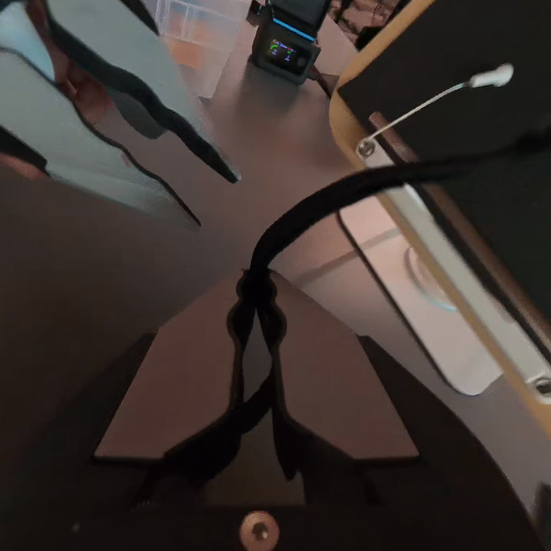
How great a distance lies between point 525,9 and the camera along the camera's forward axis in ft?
0.771

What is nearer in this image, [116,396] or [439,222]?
[116,396]

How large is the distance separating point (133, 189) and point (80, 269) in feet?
0.328

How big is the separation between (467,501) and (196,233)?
0.240 m

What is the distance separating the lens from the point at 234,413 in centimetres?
7.0

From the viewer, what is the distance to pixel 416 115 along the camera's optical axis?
10.11 inches

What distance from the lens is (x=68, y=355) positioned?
0.177 m

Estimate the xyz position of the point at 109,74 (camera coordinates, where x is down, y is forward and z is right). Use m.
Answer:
(-0.082, 0.143, -0.070)

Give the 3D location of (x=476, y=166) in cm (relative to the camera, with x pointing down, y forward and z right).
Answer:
(-7.0, 23.8, 13.2)

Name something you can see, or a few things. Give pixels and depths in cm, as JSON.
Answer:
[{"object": "screen", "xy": [291, 31], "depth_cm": 42.1}, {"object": "strap", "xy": [377, 181], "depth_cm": 12.4}]

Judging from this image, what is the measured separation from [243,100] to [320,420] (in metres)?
0.401

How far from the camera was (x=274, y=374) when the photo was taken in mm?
83

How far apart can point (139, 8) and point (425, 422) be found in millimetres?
180

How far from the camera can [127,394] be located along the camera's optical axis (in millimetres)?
73

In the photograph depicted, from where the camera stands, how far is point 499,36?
0.239m

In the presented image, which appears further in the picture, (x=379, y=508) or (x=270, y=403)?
(x=270, y=403)

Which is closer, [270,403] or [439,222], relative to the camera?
[270,403]

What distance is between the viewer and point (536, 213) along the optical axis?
8.74 inches
